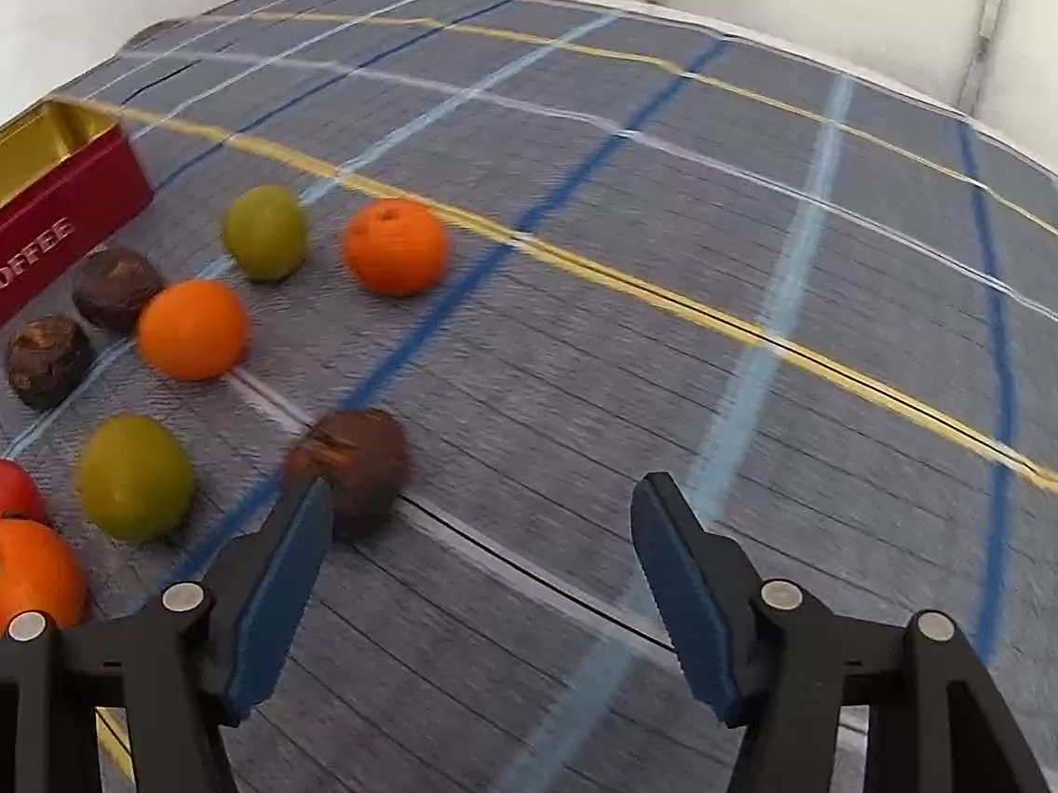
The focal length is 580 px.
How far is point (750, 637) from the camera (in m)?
0.065
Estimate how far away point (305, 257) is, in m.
0.228
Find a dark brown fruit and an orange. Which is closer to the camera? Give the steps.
Dark brown fruit: at (357, 450), depth ~ 14.1 cm
Orange: at (192, 329), depth ~ 17.0 cm
Depths: 14.1 < 17.0
Answer: dark brown fruit
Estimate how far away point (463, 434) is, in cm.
16.7
